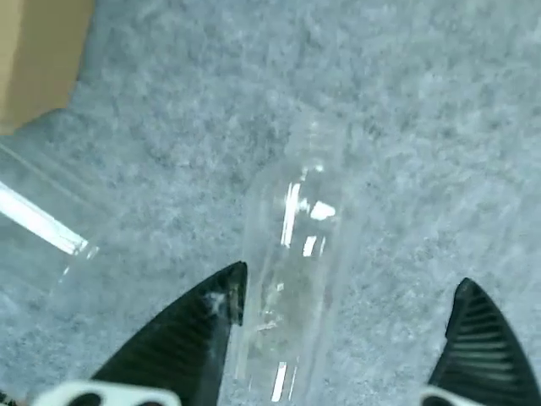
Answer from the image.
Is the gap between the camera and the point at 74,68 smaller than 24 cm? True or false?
True

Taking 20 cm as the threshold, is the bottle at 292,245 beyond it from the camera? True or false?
False

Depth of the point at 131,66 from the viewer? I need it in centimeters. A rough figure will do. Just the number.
14

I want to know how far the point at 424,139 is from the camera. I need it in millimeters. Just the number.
143

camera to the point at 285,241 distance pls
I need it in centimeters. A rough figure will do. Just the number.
17

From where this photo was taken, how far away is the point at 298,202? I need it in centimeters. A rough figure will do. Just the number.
16

